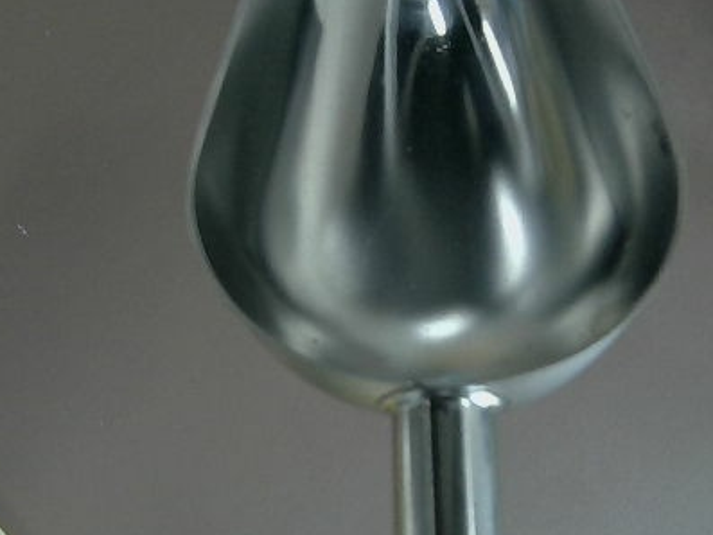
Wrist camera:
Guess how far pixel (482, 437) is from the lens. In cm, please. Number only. 11.1
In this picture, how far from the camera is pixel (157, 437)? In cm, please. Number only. 39.3
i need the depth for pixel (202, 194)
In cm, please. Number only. 13.4
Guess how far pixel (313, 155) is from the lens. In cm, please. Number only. 13.1
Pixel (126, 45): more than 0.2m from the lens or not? Yes
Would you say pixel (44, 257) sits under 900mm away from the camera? Yes
